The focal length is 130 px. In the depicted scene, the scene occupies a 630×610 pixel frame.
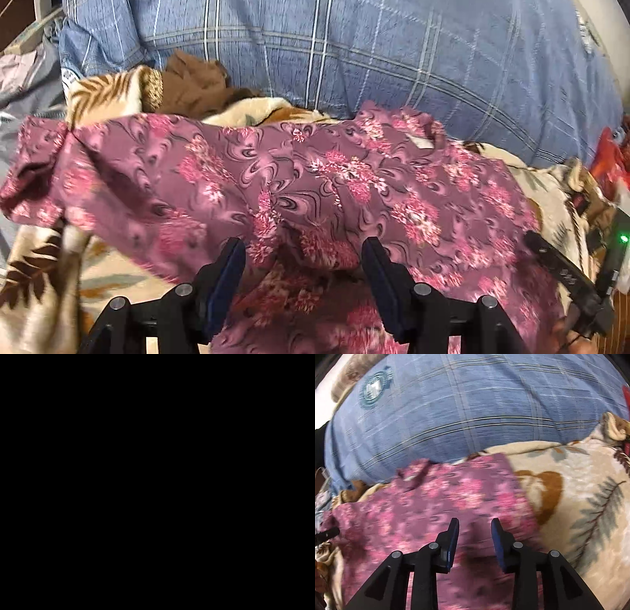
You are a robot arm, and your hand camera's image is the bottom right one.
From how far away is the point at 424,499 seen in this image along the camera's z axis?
21.8 cm

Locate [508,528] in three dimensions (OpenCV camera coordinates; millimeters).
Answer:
(40, 51, 129)

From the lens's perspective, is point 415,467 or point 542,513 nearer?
point 542,513

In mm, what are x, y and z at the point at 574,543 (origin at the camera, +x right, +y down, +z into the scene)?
(111, 65, 91)

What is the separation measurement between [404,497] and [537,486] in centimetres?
24.9

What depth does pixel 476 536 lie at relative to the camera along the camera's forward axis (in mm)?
136

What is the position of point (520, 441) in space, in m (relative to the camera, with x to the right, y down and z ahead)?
(0.112, -0.095, 0.268)

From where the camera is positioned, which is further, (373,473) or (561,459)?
(373,473)

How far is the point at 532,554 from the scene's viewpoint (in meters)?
0.06

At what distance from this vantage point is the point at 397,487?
0.26 metres

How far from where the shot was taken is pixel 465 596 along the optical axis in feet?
0.28

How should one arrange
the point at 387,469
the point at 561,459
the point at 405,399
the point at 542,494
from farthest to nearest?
the point at 387,469
the point at 405,399
the point at 561,459
the point at 542,494

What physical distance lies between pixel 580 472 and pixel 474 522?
19.4cm

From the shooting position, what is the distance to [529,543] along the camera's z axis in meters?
0.11

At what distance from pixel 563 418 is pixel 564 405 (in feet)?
0.12

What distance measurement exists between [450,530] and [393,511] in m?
0.19

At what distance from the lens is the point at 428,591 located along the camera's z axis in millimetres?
39

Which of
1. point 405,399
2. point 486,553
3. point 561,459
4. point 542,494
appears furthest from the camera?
point 405,399

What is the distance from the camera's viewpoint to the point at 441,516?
177 millimetres

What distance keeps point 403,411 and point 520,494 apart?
31.6 centimetres

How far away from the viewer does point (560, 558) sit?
0.06 m

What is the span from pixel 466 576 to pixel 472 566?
0.01 metres
